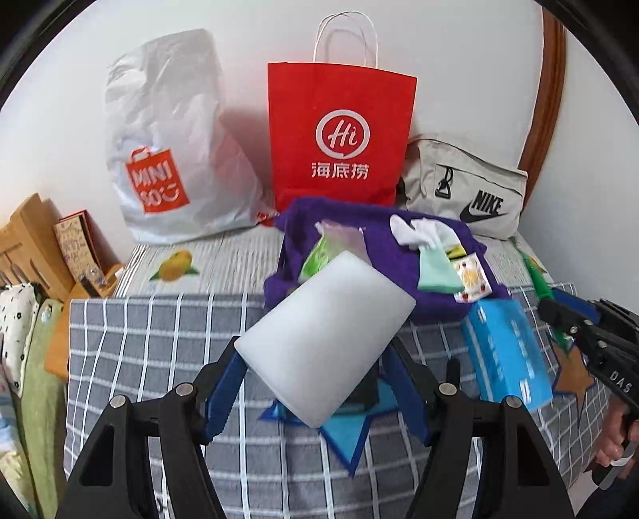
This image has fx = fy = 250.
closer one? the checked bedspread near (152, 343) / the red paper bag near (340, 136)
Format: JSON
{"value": "checked bedspread"}

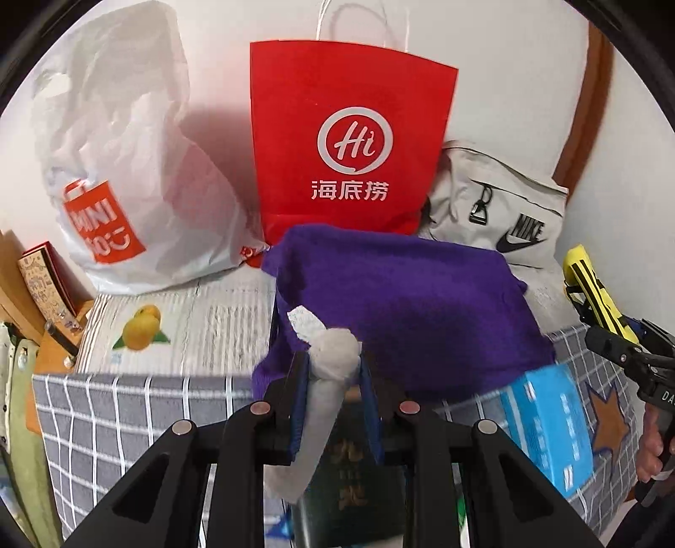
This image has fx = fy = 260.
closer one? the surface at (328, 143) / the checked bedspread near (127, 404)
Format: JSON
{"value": "checked bedspread near (127, 404)"}

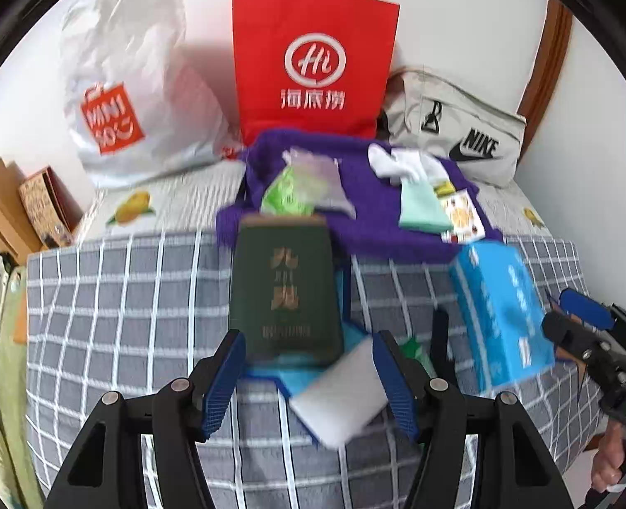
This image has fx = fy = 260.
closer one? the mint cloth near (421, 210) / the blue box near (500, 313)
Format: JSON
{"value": "blue box"}

